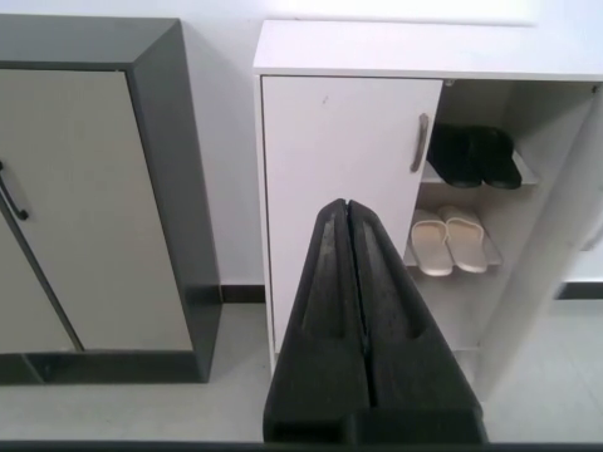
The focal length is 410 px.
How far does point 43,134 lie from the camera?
0.594 metres

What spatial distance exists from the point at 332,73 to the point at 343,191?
187 millimetres

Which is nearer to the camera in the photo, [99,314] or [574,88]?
[574,88]

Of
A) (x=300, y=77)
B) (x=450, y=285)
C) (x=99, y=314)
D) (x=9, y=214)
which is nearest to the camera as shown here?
(x=300, y=77)

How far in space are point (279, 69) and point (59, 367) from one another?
0.910 meters

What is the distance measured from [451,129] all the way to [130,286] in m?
0.685

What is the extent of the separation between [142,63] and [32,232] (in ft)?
1.182

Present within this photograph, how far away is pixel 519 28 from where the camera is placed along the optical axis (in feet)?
2.521

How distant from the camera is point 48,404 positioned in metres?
0.986

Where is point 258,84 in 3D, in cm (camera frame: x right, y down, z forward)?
(-5.7, -18.2, 54.2)

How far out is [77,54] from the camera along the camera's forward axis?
56.0 cm

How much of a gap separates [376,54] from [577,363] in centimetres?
100.3

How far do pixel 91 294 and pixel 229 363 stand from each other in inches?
15.95

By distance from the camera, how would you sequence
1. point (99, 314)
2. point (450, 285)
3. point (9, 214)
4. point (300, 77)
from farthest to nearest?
1. point (450, 285)
2. point (99, 314)
3. point (9, 214)
4. point (300, 77)

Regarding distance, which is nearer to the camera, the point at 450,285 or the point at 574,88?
the point at 574,88

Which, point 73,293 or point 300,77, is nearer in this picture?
point 300,77

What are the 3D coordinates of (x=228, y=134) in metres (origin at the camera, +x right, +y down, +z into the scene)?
(-0.158, -0.193, 0.893)

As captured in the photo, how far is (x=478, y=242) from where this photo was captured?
879 millimetres

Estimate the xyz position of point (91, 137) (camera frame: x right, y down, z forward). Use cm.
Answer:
(-29.6, -12.4, 59.4)

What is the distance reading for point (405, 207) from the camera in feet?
2.235

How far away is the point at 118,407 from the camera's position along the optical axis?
0.985m

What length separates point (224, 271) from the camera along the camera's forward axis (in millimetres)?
1150

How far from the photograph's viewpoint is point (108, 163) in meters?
0.620
